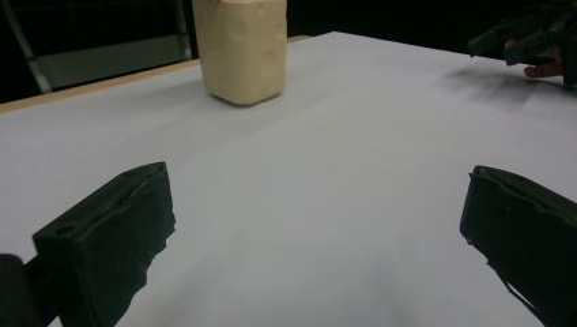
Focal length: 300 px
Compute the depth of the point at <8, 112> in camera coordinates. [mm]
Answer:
Roughly 330 mm
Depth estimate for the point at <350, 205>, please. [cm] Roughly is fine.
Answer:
Roughly 21 cm
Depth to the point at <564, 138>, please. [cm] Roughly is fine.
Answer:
Roughly 30 cm
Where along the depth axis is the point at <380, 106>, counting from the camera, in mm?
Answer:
Roughly 354 mm
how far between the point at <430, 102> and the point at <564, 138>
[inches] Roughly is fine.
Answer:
Roughly 5 in
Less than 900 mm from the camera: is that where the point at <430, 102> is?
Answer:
Yep
